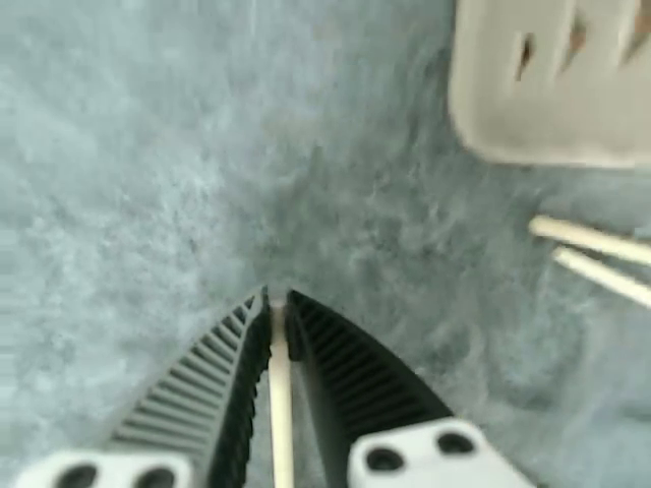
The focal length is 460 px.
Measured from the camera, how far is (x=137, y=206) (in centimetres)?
12.4

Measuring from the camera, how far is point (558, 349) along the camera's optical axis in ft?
0.487

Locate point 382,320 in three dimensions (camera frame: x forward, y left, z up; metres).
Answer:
(0.139, -0.018, -0.023)

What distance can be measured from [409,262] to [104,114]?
93 mm

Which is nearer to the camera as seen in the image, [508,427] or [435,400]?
[435,400]

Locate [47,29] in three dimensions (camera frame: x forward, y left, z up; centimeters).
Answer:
(11.3, 6.8, 5.3)

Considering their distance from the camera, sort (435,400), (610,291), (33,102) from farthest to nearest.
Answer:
(610,291) → (33,102) → (435,400)

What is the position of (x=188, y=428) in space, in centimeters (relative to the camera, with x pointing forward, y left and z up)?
(8.1, 2.4, -3.2)

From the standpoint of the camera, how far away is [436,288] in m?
0.139

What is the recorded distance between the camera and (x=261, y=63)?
4.77 inches

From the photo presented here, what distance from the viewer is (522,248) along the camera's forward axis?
0.458ft

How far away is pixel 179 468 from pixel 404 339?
86 mm

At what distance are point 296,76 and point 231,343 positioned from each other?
7.1cm

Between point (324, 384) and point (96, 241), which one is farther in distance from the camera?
point (96, 241)

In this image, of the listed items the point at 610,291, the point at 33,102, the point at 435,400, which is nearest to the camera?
the point at 435,400

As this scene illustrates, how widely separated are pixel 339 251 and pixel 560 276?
7.0 cm

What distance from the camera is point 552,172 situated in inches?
5.29

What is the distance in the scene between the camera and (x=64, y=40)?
0.374 ft

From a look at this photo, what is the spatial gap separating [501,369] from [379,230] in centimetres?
6.2

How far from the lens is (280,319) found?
12.8cm

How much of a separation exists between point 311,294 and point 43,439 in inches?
3.53

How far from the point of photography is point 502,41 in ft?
0.359

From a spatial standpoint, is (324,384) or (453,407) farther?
(453,407)
